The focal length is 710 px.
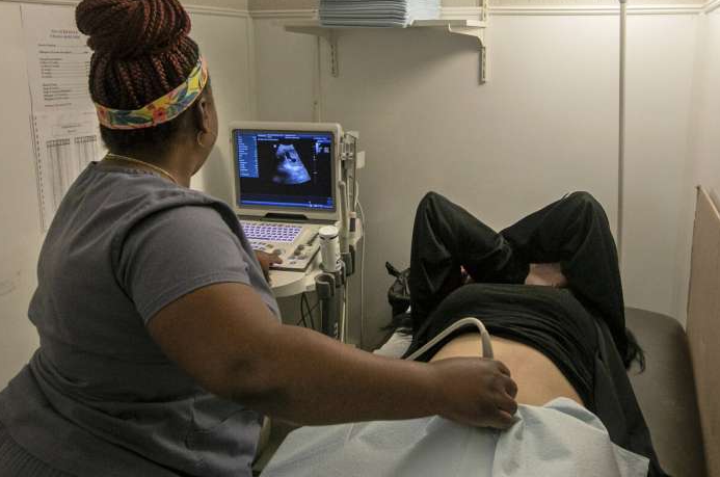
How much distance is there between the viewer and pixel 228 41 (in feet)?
9.35

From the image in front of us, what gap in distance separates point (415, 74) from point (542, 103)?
20.2 inches

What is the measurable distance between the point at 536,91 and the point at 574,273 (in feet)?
2.91

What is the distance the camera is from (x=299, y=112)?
10.0ft

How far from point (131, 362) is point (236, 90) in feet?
6.79

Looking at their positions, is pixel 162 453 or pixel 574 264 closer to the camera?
pixel 162 453

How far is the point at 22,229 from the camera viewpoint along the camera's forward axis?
190 cm

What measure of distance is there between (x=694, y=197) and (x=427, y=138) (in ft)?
3.35

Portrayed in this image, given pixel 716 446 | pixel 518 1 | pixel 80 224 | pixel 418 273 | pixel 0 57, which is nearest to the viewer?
pixel 80 224

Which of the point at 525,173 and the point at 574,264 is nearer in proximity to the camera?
the point at 574,264

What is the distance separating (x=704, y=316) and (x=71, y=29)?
74.7 inches

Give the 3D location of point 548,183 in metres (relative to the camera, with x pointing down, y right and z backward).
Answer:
(-0.21, 0.73, -2.76)

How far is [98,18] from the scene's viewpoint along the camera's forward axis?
1.07 metres

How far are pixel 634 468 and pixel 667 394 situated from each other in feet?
2.33

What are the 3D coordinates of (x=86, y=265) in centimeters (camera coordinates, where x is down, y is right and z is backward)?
(4, -36, -96)

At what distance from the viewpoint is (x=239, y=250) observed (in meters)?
0.97

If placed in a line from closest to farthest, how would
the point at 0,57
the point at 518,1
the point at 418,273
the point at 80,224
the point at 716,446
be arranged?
the point at 80,224 < the point at 716,446 < the point at 0,57 < the point at 418,273 < the point at 518,1

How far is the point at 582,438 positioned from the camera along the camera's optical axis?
1.09 meters

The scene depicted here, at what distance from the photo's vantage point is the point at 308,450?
1.17 m

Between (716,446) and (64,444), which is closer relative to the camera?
(64,444)

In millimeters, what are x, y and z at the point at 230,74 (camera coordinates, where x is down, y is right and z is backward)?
(-658, -520, -2877)

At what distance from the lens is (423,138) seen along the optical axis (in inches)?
113

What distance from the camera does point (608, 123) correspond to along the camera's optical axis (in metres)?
2.63
